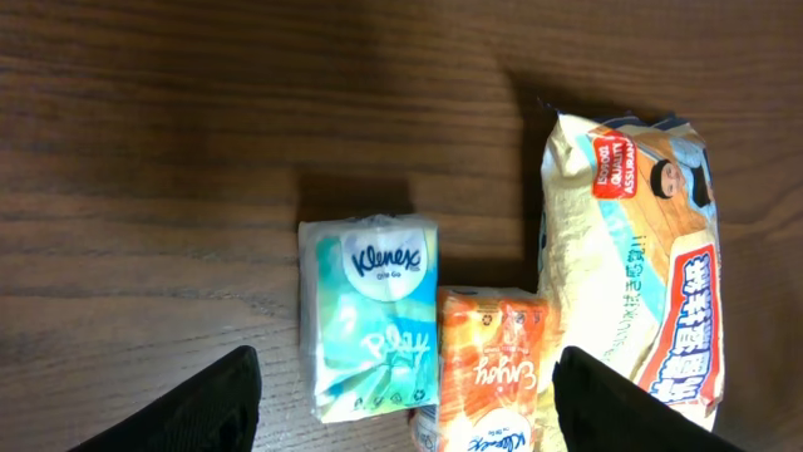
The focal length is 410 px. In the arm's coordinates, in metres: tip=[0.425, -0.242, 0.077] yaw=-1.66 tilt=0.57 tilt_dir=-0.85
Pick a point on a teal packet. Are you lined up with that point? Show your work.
Teal packet: at (369, 256)
Where the gripper would land: (341, 315)
Offset right in the picture ≈ 0.010 m
Offset up in the picture ≈ 0.020 m
Picture right, in the arm's axes = (cos(yaw), sin(yaw)) = (cos(-1.66), sin(-1.66)) = (-0.089, -0.996)
Picture up, in the arm's axes = (-sin(yaw), cos(yaw)) = (0.996, -0.089)
Move = offset right × picture right + offset up × picture up = 0.010 × (-0.089, -0.996) + 0.020 × (0.996, -0.089) = (0.019, -0.012) m
New position = tip + move = (0.425, -0.242) + (0.019, -0.012) = (0.444, -0.254) m
Length of the move = √(0.019² + (-0.012)²) = 0.022 m
Lined up (within 0.02 m)? 0.022 ≥ 0.02, so no
